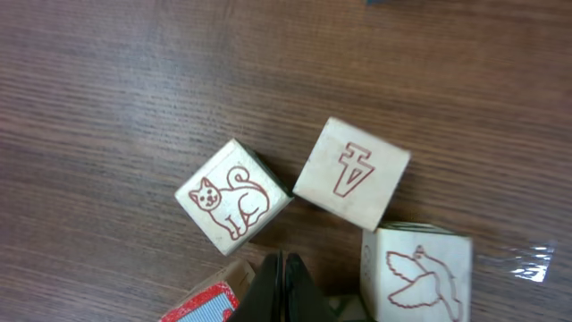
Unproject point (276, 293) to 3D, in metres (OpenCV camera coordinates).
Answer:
(-0.002, 0.032, 0.069)

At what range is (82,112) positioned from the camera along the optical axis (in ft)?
0.47

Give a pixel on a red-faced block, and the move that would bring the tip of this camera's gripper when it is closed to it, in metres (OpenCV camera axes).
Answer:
[201,307], offset (-0.028, 0.015, 0.003)

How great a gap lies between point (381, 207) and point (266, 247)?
0.185 ft

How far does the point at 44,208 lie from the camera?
14.1cm

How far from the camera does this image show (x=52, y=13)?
14.9 cm

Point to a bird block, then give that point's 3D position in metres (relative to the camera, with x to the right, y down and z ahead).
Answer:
[418, 273], at (0.044, 0.037, 0.093)

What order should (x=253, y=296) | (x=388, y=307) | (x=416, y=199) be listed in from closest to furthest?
(x=253, y=296), (x=388, y=307), (x=416, y=199)

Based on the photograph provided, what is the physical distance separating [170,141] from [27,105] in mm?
80

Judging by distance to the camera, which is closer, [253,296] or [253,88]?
[253,296]

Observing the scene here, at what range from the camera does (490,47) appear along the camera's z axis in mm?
126

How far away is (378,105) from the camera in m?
0.13

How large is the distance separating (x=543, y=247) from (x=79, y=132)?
214 millimetres

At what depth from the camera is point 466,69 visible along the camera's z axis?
126 millimetres

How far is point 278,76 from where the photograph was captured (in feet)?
0.44

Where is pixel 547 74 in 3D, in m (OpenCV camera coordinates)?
(0.112, -0.036, 0.122)

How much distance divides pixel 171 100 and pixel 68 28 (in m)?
0.07

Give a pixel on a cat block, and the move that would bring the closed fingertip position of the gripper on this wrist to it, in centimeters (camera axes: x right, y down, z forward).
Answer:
(234, 202), offset (-1.7, -2.0, 0.6)

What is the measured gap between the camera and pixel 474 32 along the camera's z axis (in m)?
0.13

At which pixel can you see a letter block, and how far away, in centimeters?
[351,173], 9.8 centimeters

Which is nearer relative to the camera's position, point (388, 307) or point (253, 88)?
point (388, 307)
